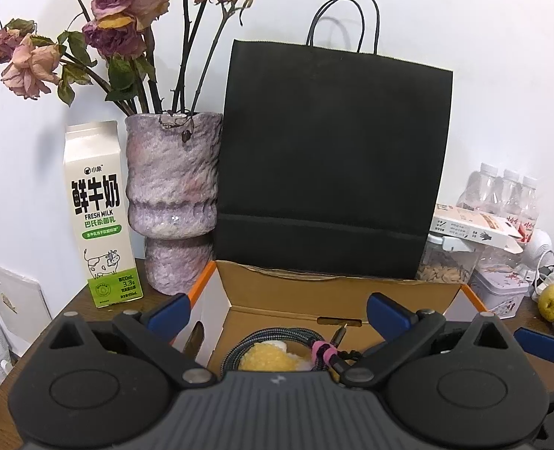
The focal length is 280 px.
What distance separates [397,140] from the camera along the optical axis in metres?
0.268

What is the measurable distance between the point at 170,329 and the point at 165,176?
213 mm

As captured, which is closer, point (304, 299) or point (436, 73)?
point (436, 73)

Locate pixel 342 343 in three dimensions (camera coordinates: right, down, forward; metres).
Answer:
(0.078, 0.140, 0.300)

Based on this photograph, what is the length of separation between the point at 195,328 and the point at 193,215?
0.430 ft

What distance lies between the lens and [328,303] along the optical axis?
1.071ft

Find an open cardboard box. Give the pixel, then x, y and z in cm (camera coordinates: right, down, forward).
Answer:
(340, 293), at (7.6, 8.2, 31.9)

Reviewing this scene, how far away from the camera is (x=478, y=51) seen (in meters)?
0.303

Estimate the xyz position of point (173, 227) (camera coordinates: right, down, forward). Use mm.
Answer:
(-120, 3, 304)

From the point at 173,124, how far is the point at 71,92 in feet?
0.437

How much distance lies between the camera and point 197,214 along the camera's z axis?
317mm

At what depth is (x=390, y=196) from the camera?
0.290 metres

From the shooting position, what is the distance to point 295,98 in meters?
0.268

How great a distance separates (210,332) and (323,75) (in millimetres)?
296

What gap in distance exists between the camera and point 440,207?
1.135 feet

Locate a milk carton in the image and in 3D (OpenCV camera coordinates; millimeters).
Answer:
(99, 217), at (-208, -9, 275)

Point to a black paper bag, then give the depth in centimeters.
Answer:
(332, 165), 28.8 centimeters

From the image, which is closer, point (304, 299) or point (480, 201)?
point (304, 299)

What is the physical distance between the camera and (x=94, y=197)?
0.265m

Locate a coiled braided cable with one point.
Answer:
(277, 338)

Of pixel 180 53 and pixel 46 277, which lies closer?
pixel 180 53
